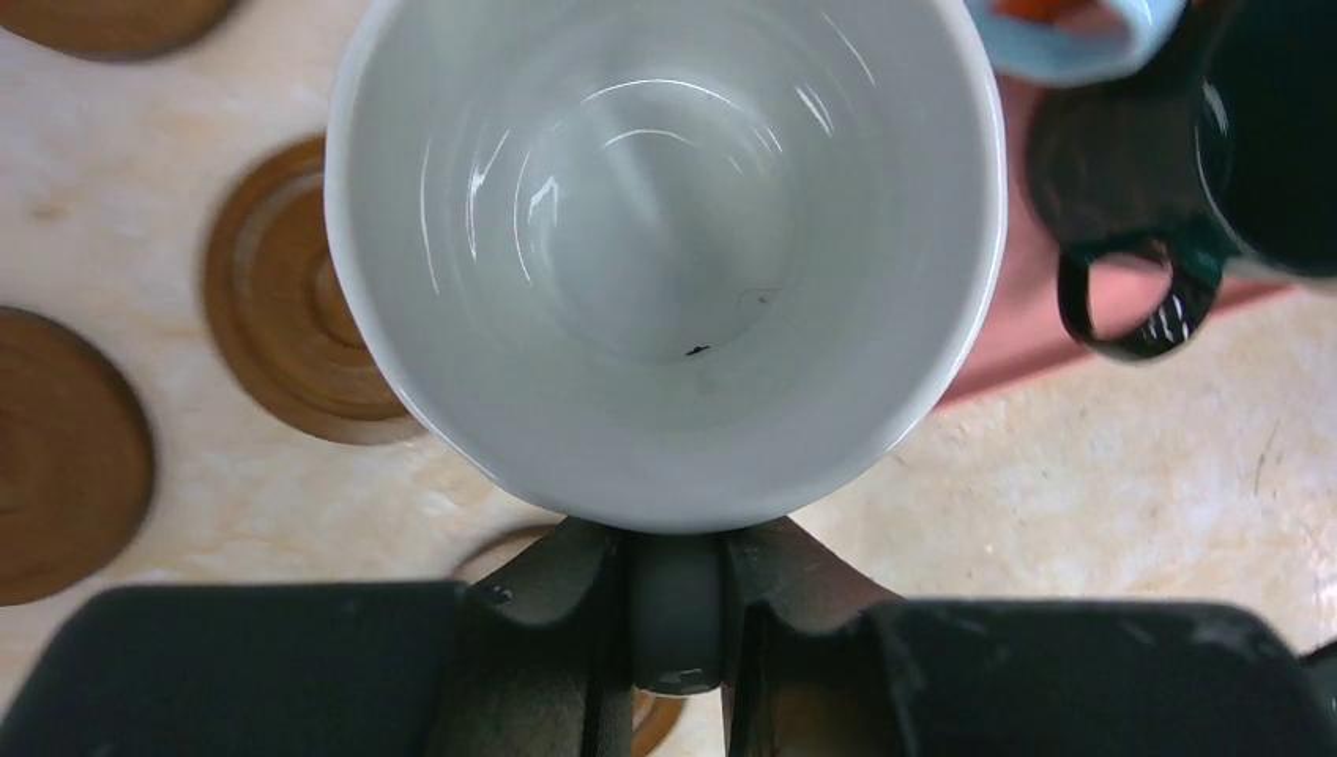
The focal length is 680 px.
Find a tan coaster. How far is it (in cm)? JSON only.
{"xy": [76, 440], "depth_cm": 24.5}
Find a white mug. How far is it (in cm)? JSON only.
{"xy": [666, 193], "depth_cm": 13.6}
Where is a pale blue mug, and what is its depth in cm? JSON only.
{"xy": [1050, 55], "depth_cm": 17.1}
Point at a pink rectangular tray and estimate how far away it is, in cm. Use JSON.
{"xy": [1024, 347], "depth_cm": 27.0}
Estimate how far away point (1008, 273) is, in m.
0.264
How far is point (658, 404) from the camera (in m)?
0.123
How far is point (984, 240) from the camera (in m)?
0.092
